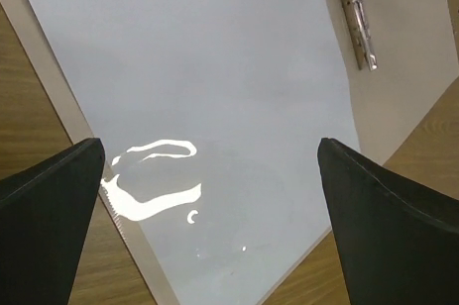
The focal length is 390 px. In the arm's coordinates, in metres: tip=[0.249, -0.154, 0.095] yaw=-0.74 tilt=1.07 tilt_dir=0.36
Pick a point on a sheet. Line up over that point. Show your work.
Sheet: pixel (193, 55)
Spot straight below the gripper: (115, 136)
Error right in the image ≈ 0.052 m
Error up in the image ≈ 0.049 m
Image right, in the arm's axes = (cos(yaw), sin(yaw)) = (cos(-0.74), sin(-0.74)) = (0.738, -0.674)
Image up, in the arm's axes = (-sin(yaw), cos(yaw)) = (0.674, 0.738)
Move = error right · image right + error up · image up = 0.052 · (0.738, -0.674) + 0.049 · (0.674, 0.738) = (0.071, 0.001) m
Target = tip + move = (0.249, -0.154) + (0.071, 0.001) = (0.320, -0.153) m
Length of the move = √(0.071² + 0.001²) = 0.071 m
Lined up to begin with (within 0.02 m)? 0.071 ≥ 0.02, so no
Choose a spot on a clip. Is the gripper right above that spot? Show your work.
Clip: pixel (357, 16)
Spot straight below the gripper: (115, 136)
Error right in the image ≈ 0.230 m
Error up in the image ≈ 0.101 m
Image right, in the arm's axes = (cos(yaw), sin(yaw)) = (cos(-0.74), sin(-0.74)) = (0.738, -0.674)
Image up, in the arm's axes = (-sin(yaw), cos(yaw)) = (0.674, 0.738)
Move = error right · image right + error up · image up = 0.230 · (0.738, -0.674) + 0.101 · (0.674, 0.738) = (0.238, -0.080) m
Target = tip + move = (0.249, -0.154) + (0.238, -0.080) = (0.487, -0.234) m
Length of the move = √(0.238² + (-0.080)²) = 0.251 m
Lined up (within 0.02 m)? 0.251 ≥ 0.02, so no
